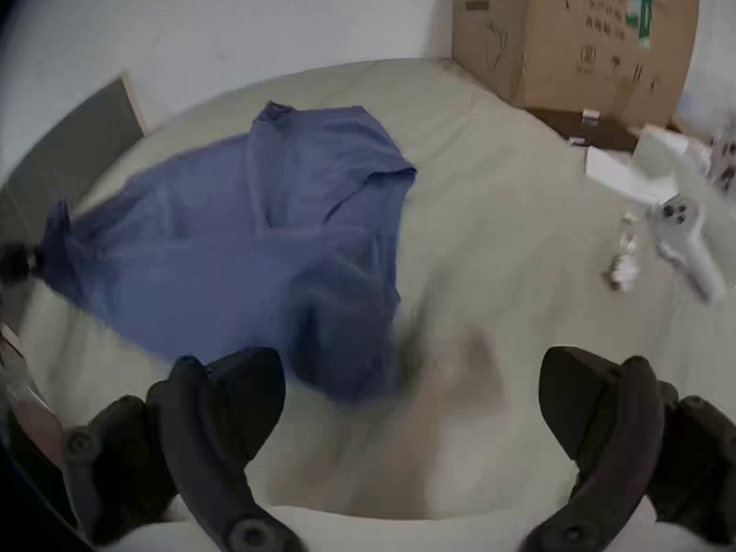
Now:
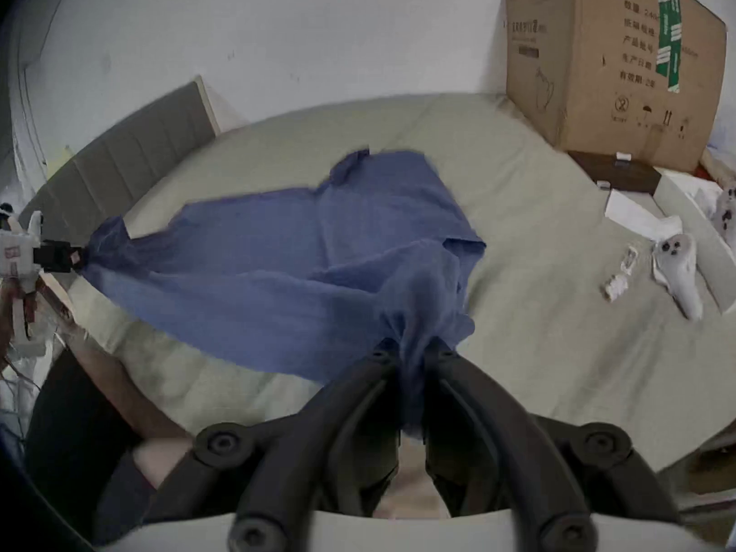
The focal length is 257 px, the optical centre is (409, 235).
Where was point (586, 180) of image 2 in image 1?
[555, 137]
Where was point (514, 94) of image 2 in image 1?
[461, 56]
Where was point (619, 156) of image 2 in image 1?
[586, 113]
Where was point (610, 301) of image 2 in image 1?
[621, 290]
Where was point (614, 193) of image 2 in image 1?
[592, 150]
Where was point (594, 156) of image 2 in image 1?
[558, 113]
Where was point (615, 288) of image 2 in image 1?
[625, 274]
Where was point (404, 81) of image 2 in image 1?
[338, 51]
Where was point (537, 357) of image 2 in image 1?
[531, 396]
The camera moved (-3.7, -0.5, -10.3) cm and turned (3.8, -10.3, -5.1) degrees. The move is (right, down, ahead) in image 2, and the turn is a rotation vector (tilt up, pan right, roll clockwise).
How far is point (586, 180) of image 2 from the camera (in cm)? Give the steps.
Match in image 1: (555, 137)
Lens distortion: too large to triangulate
Depth by eye ≈ 40.9 cm
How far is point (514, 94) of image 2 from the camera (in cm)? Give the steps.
Match in image 1: (461, 56)
Lens distortion: too large to triangulate
Depth by eye ≈ 81.1 cm
